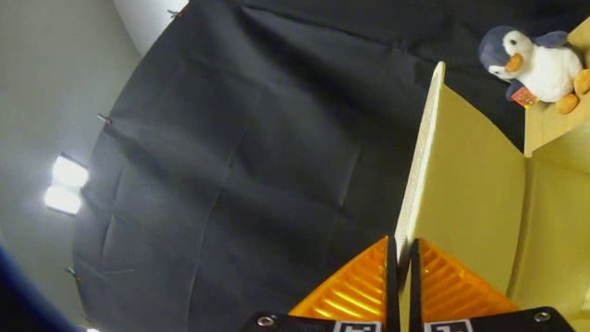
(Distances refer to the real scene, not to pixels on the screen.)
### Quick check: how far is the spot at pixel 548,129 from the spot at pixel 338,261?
27.2 in.

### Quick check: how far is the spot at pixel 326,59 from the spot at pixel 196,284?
38.3 in.

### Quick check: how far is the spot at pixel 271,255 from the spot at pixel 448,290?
33.5 in.

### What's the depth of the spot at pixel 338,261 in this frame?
33.9 in.

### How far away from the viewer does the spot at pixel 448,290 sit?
3.7 in.

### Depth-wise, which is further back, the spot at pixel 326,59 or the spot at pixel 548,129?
The spot at pixel 326,59.

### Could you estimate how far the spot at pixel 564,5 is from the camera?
15.8 in.

